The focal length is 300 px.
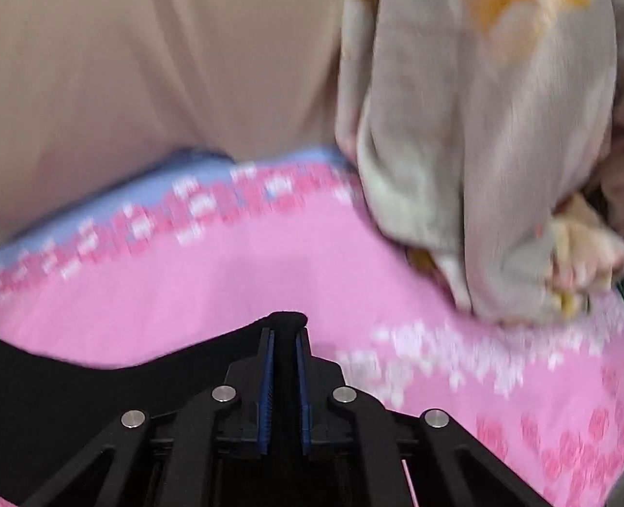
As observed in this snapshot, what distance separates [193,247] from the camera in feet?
1.02

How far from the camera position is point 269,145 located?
40.3 centimetres

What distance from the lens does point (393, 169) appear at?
0.28 m

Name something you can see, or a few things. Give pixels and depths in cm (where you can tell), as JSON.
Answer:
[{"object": "quilt", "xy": [191, 293], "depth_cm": 27.2}, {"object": "pants", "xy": [46, 394]}]

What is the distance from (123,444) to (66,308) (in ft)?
1.11

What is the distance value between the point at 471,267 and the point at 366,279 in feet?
0.30

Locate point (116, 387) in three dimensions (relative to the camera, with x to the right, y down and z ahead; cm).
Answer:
(-14.2, 9.9, 17.0)

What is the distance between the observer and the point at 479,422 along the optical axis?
0.16m

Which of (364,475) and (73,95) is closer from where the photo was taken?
(364,475)

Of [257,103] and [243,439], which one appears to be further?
[257,103]

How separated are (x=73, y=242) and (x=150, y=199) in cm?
15.9

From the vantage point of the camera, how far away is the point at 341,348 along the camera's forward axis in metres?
0.22

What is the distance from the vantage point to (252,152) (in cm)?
40.8

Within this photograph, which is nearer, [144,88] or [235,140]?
[144,88]

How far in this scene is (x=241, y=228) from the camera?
0.32 m

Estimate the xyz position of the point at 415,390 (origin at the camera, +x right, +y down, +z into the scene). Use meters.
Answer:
(0.074, 0.095, 0.186)

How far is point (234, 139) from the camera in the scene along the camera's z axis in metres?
0.39

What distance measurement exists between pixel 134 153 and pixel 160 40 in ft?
0.61
